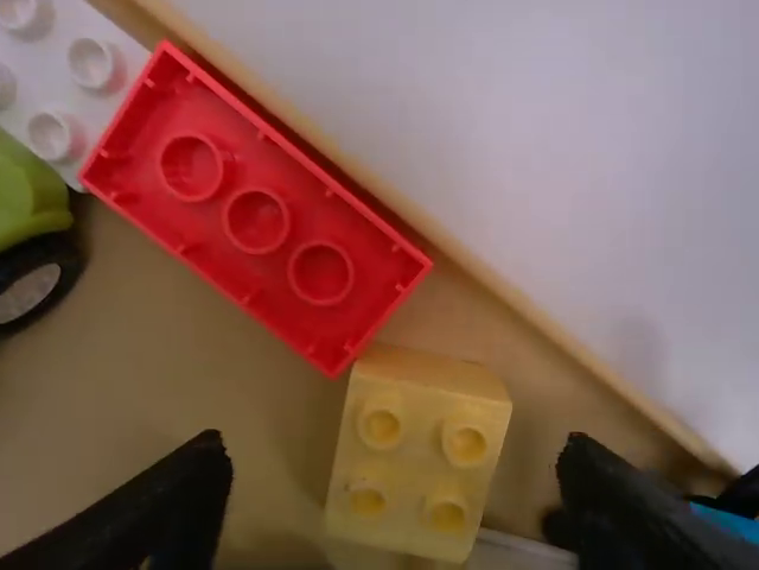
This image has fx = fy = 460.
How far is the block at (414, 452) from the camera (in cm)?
9.4
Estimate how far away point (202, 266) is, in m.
0.092
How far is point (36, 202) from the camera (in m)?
0.087
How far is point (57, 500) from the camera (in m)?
0.124
